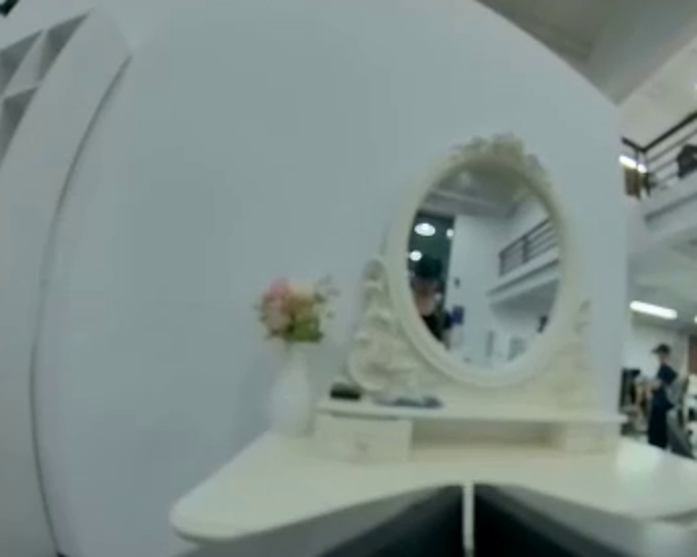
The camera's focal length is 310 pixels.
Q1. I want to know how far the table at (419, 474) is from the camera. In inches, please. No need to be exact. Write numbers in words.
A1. Seventeen inches.

